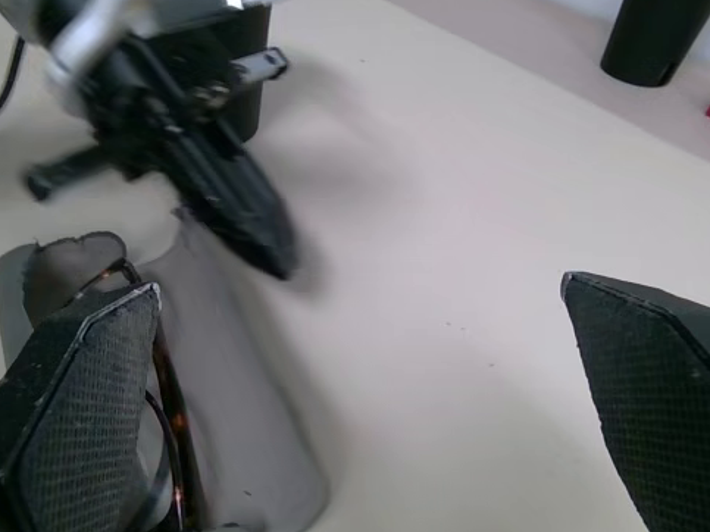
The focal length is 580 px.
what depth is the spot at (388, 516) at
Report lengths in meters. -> 0.20 meters
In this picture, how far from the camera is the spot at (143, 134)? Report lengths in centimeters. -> 21 centimeters
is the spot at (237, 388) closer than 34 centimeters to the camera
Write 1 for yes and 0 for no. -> 1
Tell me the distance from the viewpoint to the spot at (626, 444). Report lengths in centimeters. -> 9 centimeters
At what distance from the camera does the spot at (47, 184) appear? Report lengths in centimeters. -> 22 centimeters
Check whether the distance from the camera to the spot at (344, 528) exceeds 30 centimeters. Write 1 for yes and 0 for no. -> 0
